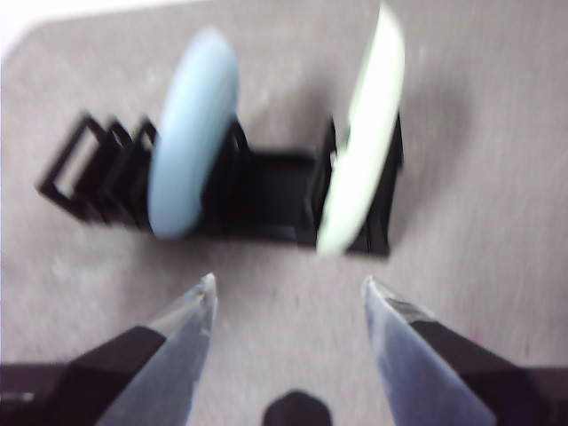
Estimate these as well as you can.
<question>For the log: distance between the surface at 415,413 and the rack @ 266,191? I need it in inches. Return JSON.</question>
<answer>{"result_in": 15.1}</answer>
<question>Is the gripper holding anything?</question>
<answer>No, it's empty</answer>
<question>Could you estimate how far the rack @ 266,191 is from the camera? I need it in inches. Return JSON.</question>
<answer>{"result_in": 18.4}</answer>
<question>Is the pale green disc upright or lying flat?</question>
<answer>Upright</answer>
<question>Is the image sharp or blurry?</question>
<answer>Blurry</answer>
